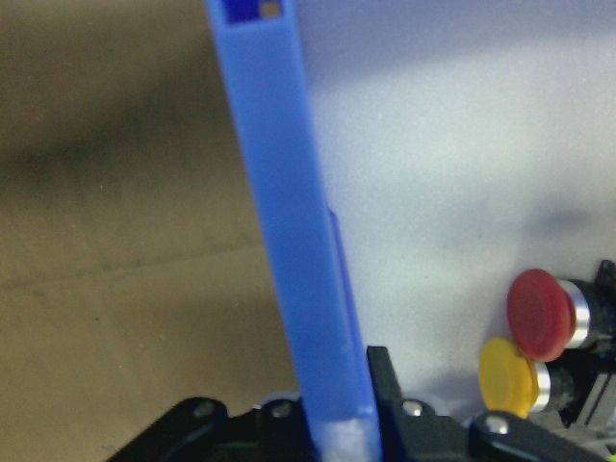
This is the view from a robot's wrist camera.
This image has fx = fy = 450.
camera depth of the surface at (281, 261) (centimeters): 9.7
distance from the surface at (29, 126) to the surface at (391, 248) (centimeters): 20.3
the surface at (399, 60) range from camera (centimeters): 22.5
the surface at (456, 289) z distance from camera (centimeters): 27.5
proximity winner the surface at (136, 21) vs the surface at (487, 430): surface at (487, 430)
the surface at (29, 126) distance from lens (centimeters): 22.4
